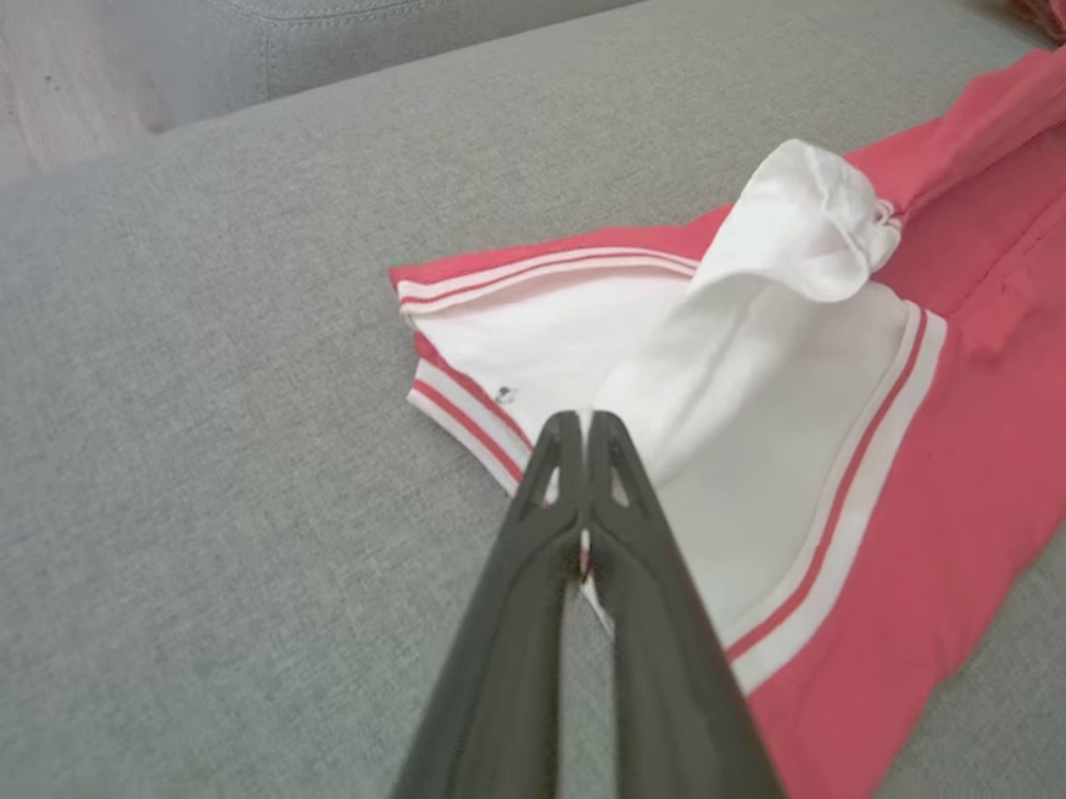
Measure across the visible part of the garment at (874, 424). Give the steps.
Actual size ≈ 15.7 cm
Opposite edges: (778, 149), (958, 663)
Size in the image = sqrt((958 - 778)^2 + (663 - 149)^2) = 545 px
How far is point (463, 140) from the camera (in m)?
0.27
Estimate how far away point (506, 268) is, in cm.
19.3
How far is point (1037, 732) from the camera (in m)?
0.17
